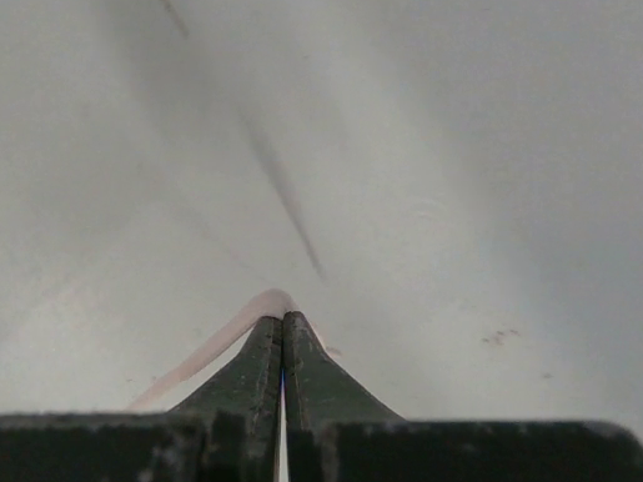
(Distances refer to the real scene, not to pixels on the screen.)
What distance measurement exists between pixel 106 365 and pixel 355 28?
177 mm

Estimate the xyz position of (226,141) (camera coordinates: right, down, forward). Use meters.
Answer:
(-0.039, -0.040, 0.219)

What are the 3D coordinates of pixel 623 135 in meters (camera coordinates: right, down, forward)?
(0.102, -0.036, 0.190)

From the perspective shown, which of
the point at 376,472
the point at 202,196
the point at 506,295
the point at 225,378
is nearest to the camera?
the point at 376,472

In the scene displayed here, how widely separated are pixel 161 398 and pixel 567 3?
0.22 meters

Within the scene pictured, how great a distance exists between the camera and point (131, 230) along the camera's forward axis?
230 mm

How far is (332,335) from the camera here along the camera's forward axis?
21.3 centimetres

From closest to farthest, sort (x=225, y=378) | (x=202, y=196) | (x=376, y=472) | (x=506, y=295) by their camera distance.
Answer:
(x=376, y=472), (x=225, y=378), (x=506, y=295), (x=202, y=196)

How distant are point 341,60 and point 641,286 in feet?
0.44

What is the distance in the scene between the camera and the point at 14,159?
0.24 m

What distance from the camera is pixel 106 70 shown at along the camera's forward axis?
229 mm

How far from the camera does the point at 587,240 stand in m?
0.19

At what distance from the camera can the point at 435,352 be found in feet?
0.67

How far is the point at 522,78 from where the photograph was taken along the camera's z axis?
196 mm

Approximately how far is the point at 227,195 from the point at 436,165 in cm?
8.3

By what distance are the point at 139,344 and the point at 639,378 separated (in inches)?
7.69

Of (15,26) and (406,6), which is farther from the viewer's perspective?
(15,26)

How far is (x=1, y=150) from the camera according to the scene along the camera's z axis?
9.52 inches

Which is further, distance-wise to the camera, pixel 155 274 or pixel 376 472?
pixel 155 274

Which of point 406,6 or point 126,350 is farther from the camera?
point 126,350

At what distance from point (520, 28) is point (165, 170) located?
146mm

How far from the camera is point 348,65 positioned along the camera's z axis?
0.21 m

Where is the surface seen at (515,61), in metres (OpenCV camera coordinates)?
(0.068, -0.063, 0.196)
